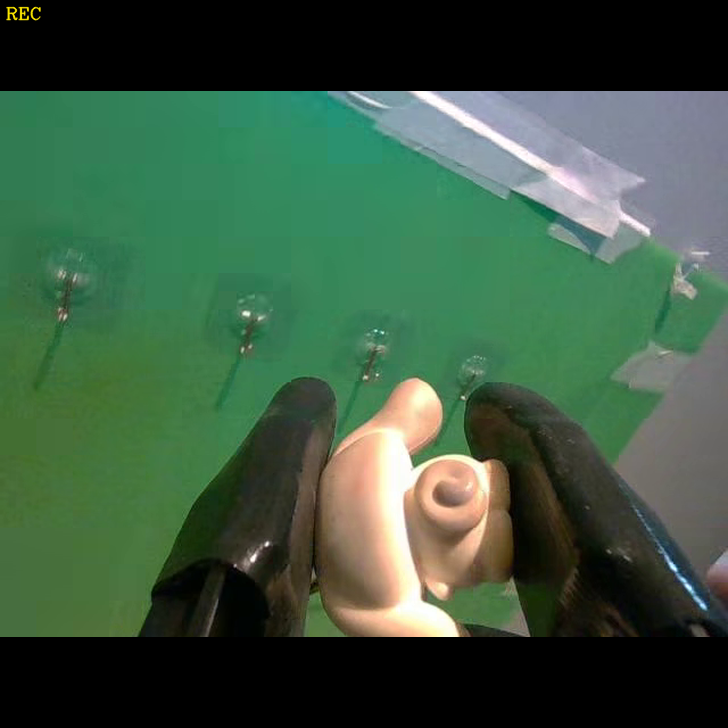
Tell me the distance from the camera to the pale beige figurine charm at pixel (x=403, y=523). about 6.9 cm
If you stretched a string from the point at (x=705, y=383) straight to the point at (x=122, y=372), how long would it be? about 54.7 cm
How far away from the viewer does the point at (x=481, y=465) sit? about 7.6 cm
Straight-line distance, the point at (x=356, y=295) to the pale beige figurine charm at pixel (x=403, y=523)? about 25.4 cm
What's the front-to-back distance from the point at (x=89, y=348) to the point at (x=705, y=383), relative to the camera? about 20.7 cm
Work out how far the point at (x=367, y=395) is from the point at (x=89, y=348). about 18.7 cm
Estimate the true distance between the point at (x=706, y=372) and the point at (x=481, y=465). about 52.0 cm
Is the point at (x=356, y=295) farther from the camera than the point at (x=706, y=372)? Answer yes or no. no
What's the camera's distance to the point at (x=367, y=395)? about 35.0 cm
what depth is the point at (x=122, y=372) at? about 28.7 cm
